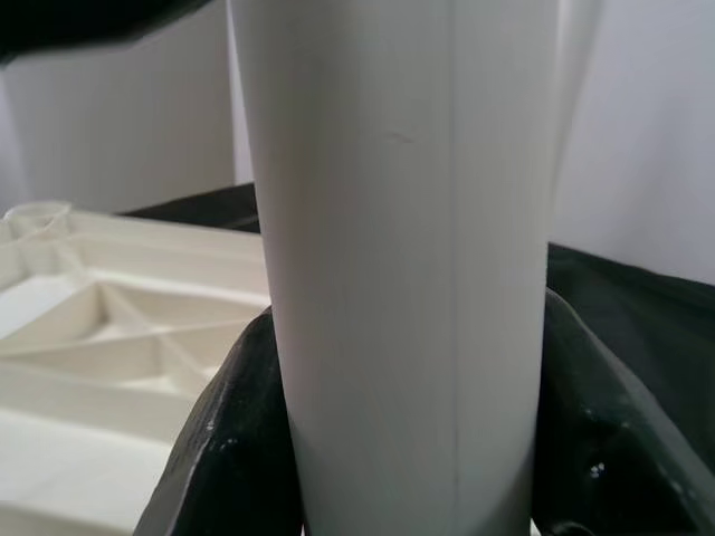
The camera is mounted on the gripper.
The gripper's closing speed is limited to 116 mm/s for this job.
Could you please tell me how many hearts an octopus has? An octopus has three hearts.
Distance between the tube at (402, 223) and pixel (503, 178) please 0.014 m
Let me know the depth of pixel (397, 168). 0.052 m
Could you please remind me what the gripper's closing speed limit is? 116 mm/s.
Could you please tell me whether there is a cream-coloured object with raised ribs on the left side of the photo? Yes, there is.
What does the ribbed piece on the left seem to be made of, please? Moulded plastic, it seems.
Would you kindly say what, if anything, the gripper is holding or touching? The gripper appears to be holding a smooth white cylindrical object between its dark fingers.
